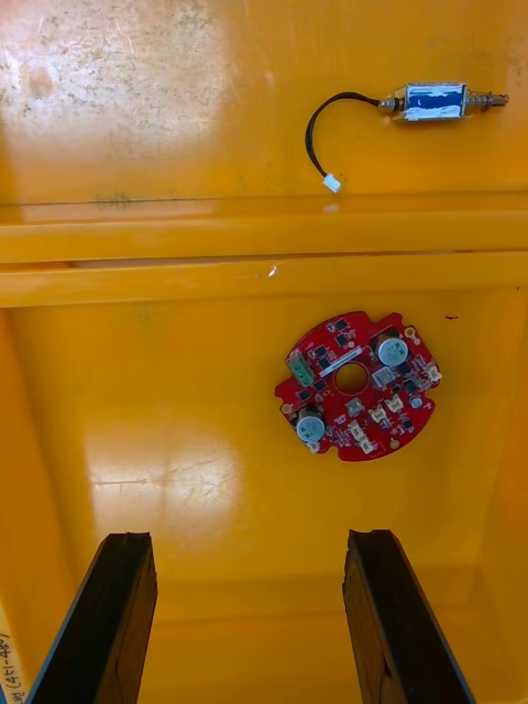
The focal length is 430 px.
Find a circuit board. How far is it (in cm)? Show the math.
Location: (393, 402)
Edges: (292, 429), (425, 344)
Span in the image = √((425 - 292)² + (429 - 344)²) = 158 px
Real span ≈ 9.0 cm
Depth = focal length × real span / span in the image = 430 × 9.0 / 158 = 24.5 cm
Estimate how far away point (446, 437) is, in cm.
27.9
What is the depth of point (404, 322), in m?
0.25
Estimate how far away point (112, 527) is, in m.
0.30
